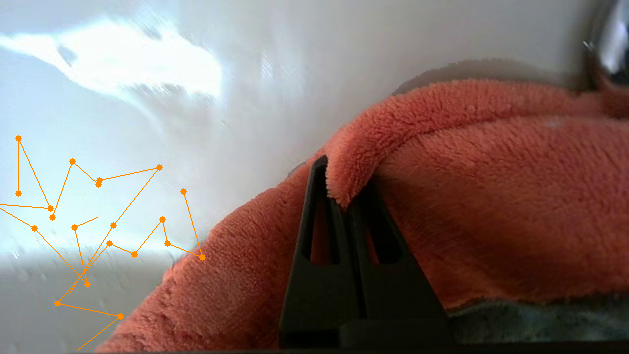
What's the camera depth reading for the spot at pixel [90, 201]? 17.9 cm
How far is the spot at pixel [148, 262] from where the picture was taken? 18.1 cm
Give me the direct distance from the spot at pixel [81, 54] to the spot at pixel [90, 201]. 7.9 cm
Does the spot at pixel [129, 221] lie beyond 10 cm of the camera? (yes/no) Yes
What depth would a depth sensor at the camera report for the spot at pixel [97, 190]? 17.6 cm
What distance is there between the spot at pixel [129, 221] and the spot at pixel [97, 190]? 2.6 cm
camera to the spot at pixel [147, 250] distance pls 17.9 cm
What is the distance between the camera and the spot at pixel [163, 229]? 17.1 cm
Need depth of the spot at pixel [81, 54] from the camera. 15.6 cm
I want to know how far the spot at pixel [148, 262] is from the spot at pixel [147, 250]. 0.8 cm
